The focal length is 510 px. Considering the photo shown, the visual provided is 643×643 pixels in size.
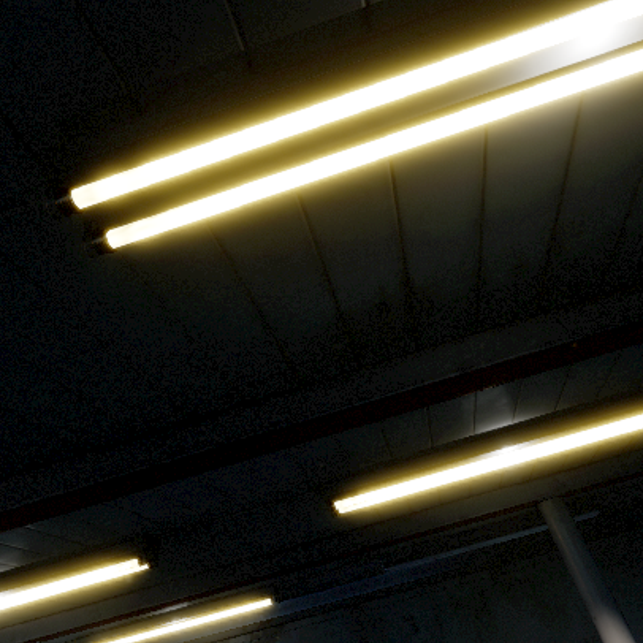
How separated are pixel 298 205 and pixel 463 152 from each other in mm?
595

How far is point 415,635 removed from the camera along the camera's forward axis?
29.0 feet

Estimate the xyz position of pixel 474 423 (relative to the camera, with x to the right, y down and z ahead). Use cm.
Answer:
(113, 73, 402)

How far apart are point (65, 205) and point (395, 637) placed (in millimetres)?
9433

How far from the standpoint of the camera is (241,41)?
1215 millimetres

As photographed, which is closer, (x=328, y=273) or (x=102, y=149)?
(x=102, y=149)

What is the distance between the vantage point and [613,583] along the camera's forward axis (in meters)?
8.67

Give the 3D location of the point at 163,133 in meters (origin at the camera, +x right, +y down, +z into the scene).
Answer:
(-0.42, -0.50, 1.25)

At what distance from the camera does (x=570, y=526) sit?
5654 mm

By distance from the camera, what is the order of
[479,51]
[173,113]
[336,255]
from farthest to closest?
[336,255] → [173,113] → [479,51]

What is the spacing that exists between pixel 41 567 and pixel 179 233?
13.5 feet

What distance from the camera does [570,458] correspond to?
5528 millimetres

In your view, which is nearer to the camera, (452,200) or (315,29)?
(315,29)

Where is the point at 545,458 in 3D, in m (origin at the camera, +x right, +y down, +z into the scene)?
(2.16, 1.29, 5.31)

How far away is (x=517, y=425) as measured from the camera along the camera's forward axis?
4.28 metres

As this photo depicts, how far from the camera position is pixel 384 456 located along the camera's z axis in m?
4.20

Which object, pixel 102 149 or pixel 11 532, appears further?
pixel 11 532

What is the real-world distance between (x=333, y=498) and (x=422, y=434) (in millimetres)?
979

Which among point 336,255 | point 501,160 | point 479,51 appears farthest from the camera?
point 336,255

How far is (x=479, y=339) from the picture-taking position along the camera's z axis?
280 cm

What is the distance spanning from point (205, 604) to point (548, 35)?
8332 millimetres

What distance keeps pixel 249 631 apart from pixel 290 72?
9774 mm

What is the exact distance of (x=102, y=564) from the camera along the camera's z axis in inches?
178
